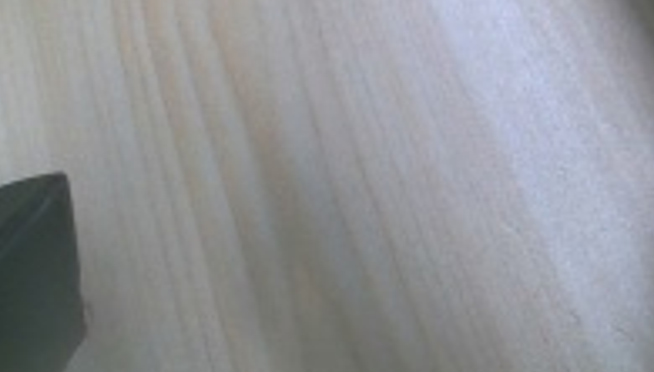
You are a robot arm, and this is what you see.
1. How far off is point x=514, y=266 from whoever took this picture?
around 11.6 cm
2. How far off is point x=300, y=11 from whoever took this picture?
around 13.3 cm
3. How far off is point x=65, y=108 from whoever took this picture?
around 13.6 cm
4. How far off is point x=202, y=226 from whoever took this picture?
around 12.7 cm
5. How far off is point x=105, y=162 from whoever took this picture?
around 13.3 cm
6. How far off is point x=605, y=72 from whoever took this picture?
around 12.1 cm
